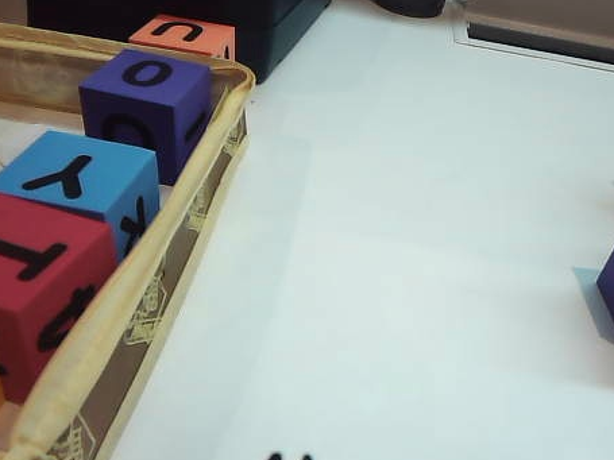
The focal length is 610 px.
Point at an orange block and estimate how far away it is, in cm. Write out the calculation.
Pixel: (170, 33)
Edge pixels: (141, 27), (233, 43)
Size in pixels = √((233 − 141)² + (43 − 27)²) = 93 px
Physical size ≈ 5.6 cm
Distance from the camera = focal length × physical size / size in pixels = 610 × 5.6 / 93 = 36.7 cm
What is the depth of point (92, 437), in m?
0.203
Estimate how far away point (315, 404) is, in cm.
24.4
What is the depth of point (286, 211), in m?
0.341
